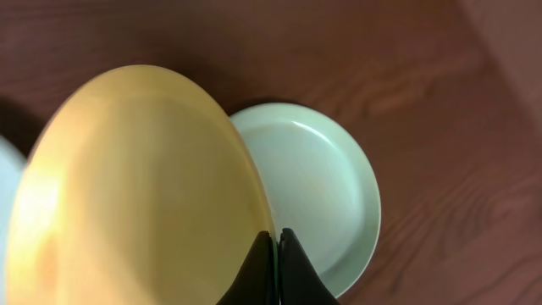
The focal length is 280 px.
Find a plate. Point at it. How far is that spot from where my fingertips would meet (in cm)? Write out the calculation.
Where the fingertips would meet: pixel (267, 252), depth ≈ 9.5 cm
Plate: pixel (313, 166), depth ≈ 29.4 cm
Ahead = object depth - fingertip depth = 29.4 - 9.5 = 19.9 cm
Right of the fingertips ≈ 4.8 cm
Down from the fingertips ≈ -1.9 cm
Total distance = sqrt(ahead^2 + right^2 + down^2) = sqrt(19.9^2 + 4.8^2 + (-1.9)^2) = 20.6 cm
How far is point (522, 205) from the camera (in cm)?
38.0
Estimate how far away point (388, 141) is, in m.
0.343
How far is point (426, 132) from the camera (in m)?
0.367
